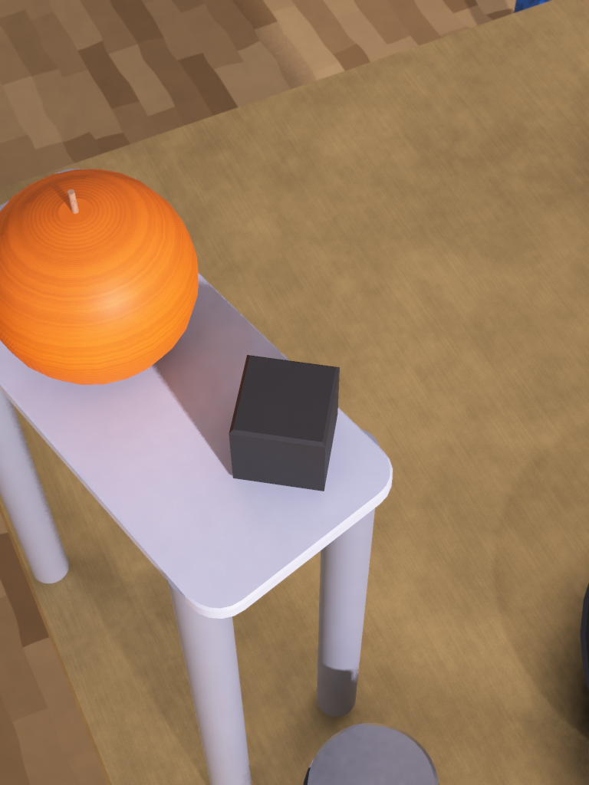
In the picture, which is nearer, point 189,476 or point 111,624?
point 189,476

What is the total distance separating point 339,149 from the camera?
960 millimetres

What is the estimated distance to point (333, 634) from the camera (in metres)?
0.622

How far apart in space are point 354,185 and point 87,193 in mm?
495

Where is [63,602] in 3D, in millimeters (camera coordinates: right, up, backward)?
(-138, -125, -759)

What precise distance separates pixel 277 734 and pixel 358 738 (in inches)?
4.48

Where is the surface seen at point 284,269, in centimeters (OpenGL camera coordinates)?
(-0.7, 8.6, -89.7)

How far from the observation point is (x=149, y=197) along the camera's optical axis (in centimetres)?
47.7

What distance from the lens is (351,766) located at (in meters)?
0.605

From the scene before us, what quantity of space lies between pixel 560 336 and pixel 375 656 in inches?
10.39

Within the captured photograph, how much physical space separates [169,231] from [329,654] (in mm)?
266

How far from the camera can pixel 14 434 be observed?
2.077 feet

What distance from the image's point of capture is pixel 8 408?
616 mm

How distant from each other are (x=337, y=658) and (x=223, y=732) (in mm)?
82

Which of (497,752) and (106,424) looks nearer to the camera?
(106,424)

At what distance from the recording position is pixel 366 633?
74.8 centimetres

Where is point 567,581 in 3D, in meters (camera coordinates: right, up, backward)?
(0.163, -0.113, -0.765)

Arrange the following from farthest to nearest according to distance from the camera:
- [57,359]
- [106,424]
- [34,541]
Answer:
1. [34,541]
2. [106,424]
3. [57,359]

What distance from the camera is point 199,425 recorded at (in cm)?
50.1

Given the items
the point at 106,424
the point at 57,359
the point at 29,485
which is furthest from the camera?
the point at 29,485

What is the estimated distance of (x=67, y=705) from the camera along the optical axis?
1538mm

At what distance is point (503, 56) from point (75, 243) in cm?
64.6
